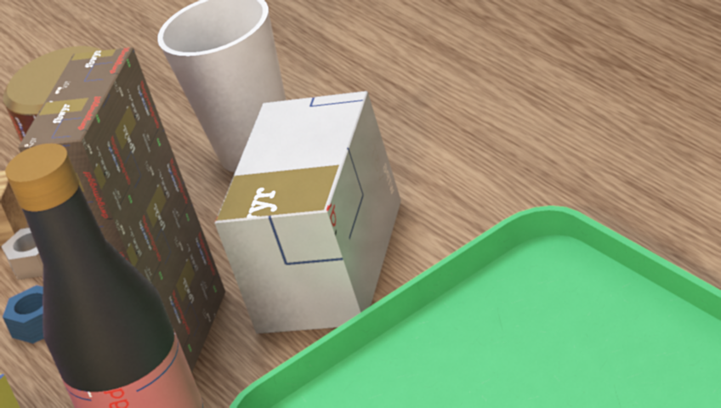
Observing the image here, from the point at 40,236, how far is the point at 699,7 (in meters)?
0.566

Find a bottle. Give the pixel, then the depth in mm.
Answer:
(96, 297), 950 mm

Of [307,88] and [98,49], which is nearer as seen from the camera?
[98,49]

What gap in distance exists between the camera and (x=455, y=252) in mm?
1148

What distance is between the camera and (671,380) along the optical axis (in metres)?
1.040

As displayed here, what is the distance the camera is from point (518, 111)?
129.0 cm

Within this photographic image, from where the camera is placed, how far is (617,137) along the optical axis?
123.7 cm

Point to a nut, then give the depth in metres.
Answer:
(25, 315), 1.217 metres

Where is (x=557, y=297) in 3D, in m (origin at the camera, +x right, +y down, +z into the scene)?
(0.110, 0.052, 1.119)

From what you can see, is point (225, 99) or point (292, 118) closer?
point (292, 118)

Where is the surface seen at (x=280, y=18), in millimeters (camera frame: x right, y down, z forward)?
(-59, -137, 1476)

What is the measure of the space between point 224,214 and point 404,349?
126 millimetres

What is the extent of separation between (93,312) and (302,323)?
8.94 inches

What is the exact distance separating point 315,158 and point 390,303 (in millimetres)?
95

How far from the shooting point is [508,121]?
1283 mm

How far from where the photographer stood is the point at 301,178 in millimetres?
1136

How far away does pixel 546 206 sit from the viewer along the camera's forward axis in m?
1.161

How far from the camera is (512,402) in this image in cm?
105.8

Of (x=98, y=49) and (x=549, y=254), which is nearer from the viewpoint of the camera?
(x=549, y=254)
